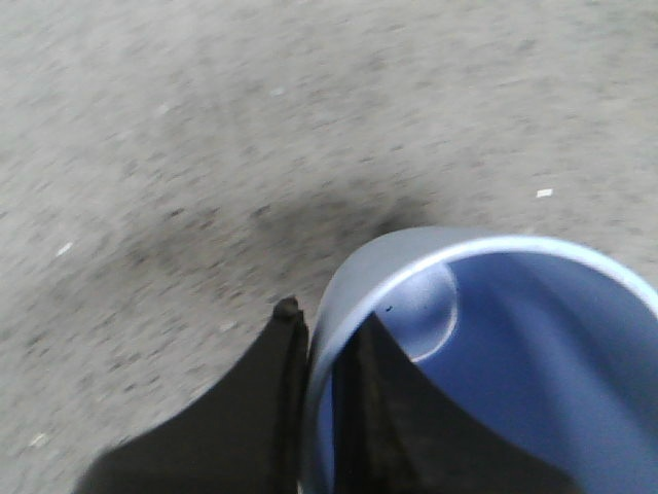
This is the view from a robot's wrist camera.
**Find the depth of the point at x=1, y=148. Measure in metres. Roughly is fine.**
About 0.20 metres

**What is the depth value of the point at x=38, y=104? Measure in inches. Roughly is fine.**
About 8 inches

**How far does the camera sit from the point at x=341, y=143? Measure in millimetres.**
About 212 millimetres

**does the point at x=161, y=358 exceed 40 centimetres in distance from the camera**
No

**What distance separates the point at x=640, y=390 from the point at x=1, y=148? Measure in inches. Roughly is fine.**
About 9 inches

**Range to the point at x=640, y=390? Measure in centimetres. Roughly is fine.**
About 12 centimetres

